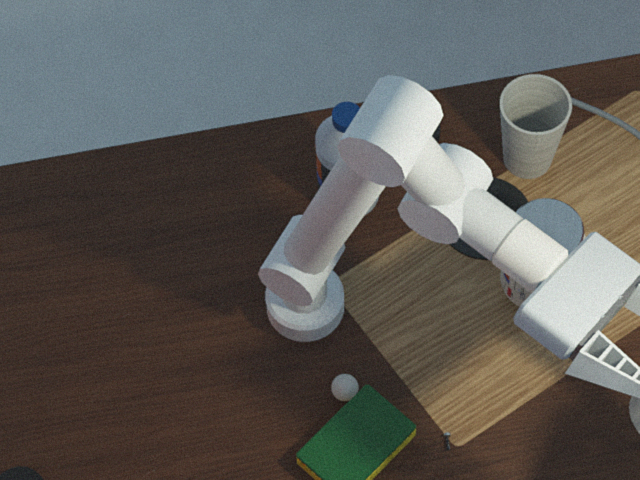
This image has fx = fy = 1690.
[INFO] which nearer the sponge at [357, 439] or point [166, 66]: The sponge at [357, 439]
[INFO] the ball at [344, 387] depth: 1.71 meters
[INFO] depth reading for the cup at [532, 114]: 1.84 meters
